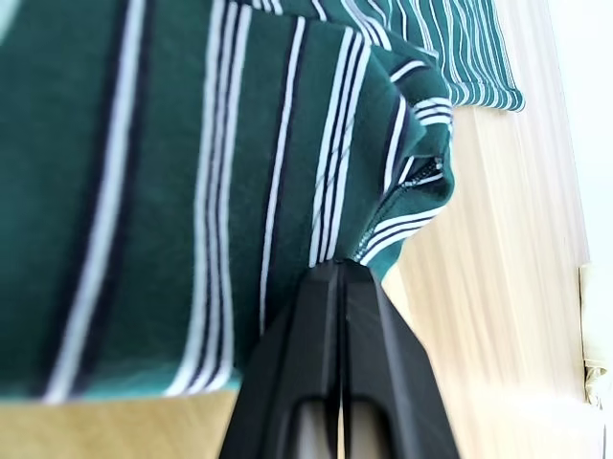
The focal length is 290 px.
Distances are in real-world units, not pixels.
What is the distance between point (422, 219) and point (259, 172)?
7.3cm

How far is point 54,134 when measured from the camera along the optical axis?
62 millimetres

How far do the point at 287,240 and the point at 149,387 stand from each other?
0.178ft

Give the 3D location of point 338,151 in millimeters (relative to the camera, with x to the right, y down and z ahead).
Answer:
(9, -31, 97)

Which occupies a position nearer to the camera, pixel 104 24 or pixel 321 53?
pixel 104 24

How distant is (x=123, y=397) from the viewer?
7.5 cm

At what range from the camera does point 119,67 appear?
68 millimetres

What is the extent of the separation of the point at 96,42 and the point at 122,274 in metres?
0.054

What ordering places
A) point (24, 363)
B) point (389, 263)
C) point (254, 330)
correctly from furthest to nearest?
point (389, 263) > point (254, 330) > point (24, 363)

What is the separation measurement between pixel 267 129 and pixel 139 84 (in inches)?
1.33

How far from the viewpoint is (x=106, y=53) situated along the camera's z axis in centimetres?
6.6

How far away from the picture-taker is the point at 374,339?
2.43 inches

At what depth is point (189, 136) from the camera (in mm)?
77

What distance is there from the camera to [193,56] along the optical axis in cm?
7.7

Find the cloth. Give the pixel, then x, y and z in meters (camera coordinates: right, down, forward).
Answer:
(239, 171), at (-0.021, -0.021, 0.086)

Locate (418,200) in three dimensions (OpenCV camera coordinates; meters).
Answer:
(0.044, -0.018, 0.120)

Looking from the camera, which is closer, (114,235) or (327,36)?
(114,235)

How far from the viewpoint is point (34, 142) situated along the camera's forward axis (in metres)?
0.060
